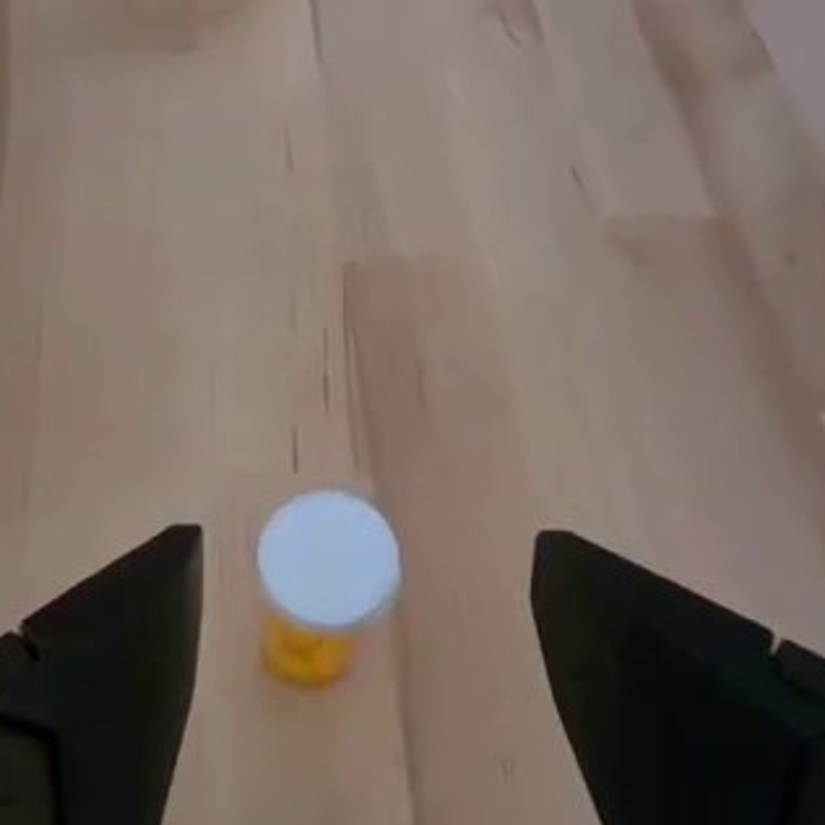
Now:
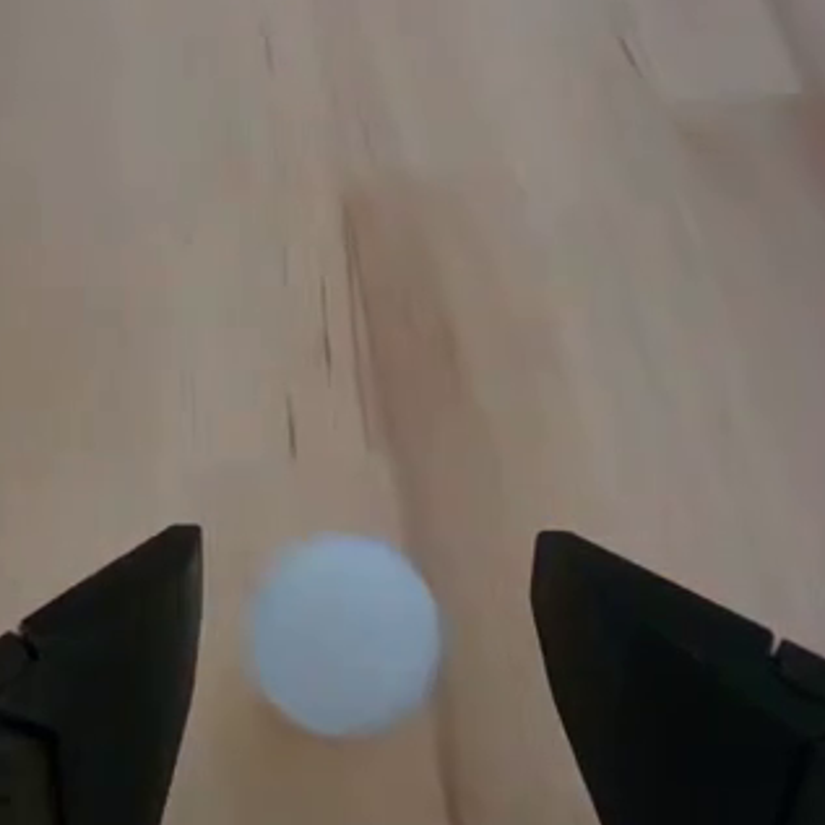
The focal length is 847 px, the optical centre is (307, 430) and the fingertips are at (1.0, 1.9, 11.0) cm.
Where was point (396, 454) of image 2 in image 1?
[380, 473]
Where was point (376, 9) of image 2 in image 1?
[376, 129]
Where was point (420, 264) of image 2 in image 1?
[403, 326]
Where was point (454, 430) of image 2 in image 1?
[427, 457]
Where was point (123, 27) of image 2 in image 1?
[173, 132]
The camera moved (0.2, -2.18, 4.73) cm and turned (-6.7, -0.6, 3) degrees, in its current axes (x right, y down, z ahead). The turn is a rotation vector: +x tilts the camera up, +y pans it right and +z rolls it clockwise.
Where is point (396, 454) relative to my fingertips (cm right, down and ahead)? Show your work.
Match in image 1: (380, 473)
Lens distortion: small
With the camera's turn undone = (380, 473) rotated by (6.7, 0.6, -3) degrees = (389, 370)
Parallax in y = 370 − 454 = -84 px
Pixels from centre = 370 − 430 = -60 px
Depth = (focal length × move down − pixels from centre × move ahead) ÷ parallax = (847 × (-2.18) − (-60) × 4.73) ÷ (-84) = (-1846.46 − (-283.8)) ÷ (-84) = -1562.66 ÷ (-84) = 18.6 cm
Right of the camera = (x − centre x) × depth ÷ focal length = (396 − 307) × 18.6 ÷ 847 = 2.0 cm
Down from the camera = (y − centre y) × depth ÷ focal length = (454 − 430) × 18.6 ÷ 847 = 0.5 cm
Offset = (right, down, depth) − fingertips = (2.0, 0.5, 18.6) − (1.0, 1.9, 11.0) = (1.0, -1.4, 7.6) cm
Between the fingers? no
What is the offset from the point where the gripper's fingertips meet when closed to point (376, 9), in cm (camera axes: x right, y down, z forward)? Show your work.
Match in image 1: (376, 129)
Lens distortion: small
With the camera's turn undone = (376, 129) rotated by (6.7, 0.6, -3) degrees = (369, 8)
Parallax in x = 369 − 376 = -7 px, too small to triangulate
Depth by eye ≈ 24.3 cm
Right of the camera = (x − centre x) × depth ÷ focal length = (376 − 307) × 24.3 ÷ 847 = 2.0 cm
Down from the camera = (y − centre y) × depth ÷ focal length = (9 − 430) × 24.3 ÷ 847 = -12.1 cm
Offset = (right, down, depth) − fingertips = (2.0, -12.1, 24.3) − (1.0, 1.9, 11.0) = (1.0, -14.0, 13.3) cm
Between the fingers? no
